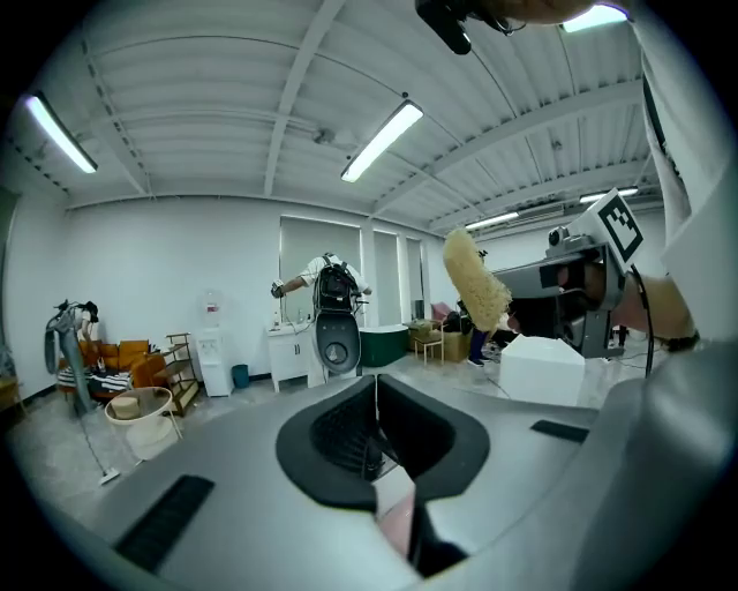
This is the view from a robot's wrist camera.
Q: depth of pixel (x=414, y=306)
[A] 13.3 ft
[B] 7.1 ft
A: A
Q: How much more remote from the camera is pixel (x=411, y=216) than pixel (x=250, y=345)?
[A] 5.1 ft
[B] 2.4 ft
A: A
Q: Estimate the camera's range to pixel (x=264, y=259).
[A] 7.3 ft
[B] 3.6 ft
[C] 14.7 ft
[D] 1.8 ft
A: A
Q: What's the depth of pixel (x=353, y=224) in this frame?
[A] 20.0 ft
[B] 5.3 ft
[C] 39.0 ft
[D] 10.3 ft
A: D
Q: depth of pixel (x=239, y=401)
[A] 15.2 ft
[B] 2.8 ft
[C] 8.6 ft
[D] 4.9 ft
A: D
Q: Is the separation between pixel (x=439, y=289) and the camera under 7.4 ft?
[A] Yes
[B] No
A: B
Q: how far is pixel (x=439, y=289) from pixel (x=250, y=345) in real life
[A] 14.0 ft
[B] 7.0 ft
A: A
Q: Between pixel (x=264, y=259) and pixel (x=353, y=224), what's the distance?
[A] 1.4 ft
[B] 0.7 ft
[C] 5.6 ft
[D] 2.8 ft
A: C
